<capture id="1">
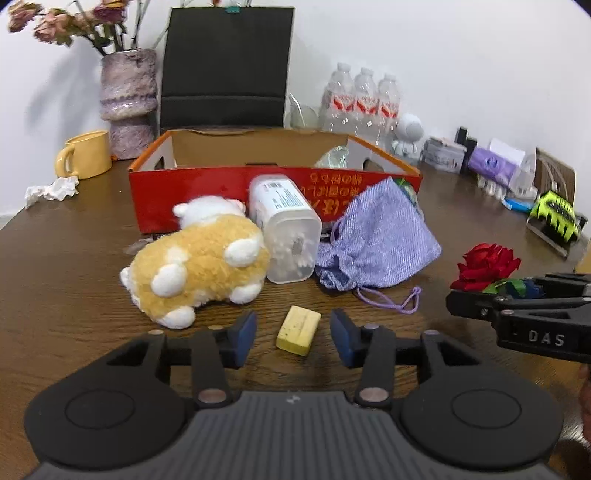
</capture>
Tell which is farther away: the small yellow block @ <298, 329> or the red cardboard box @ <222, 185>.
the red cardboard box
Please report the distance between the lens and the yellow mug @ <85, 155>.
about 379 millimetres
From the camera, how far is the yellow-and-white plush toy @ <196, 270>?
about 164 millimetres
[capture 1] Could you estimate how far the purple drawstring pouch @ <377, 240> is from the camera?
about 254 millimetres
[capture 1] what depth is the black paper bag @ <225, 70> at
about 445 millimetres
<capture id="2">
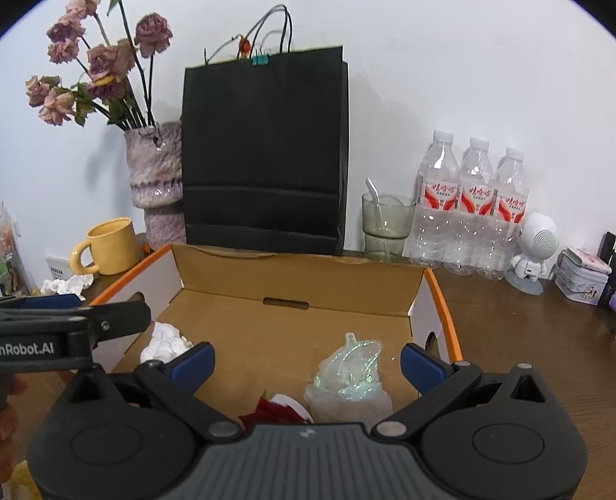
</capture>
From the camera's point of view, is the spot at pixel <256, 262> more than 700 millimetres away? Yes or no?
no
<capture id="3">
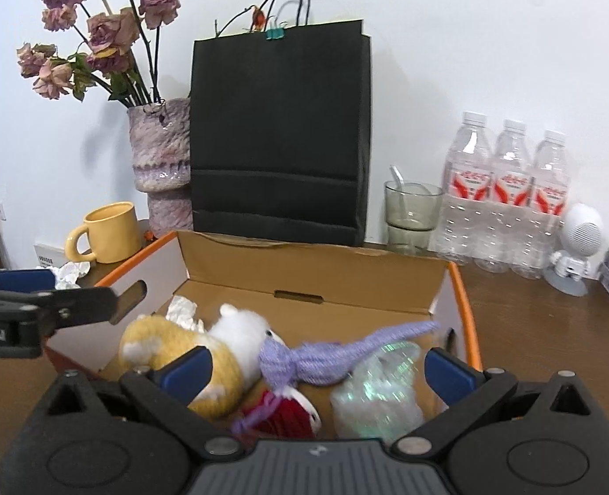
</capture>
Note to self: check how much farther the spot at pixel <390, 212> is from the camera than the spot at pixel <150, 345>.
about 237 millimetres
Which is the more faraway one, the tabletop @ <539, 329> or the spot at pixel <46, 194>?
the spot at pixel <46, 194>
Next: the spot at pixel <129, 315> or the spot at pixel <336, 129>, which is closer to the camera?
the spot at pixel <129, 315>
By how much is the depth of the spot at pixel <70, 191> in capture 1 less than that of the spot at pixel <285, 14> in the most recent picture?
109 millimetres
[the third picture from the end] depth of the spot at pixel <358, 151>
about 455 millimetres
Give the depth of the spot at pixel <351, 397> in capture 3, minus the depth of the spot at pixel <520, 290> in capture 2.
-204 millimetres
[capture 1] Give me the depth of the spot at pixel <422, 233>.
about 262 millimetres
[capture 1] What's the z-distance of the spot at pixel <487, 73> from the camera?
about 596 millimetres
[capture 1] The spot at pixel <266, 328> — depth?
about 188 millimetres
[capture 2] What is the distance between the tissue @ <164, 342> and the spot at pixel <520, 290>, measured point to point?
about 530 millimetres
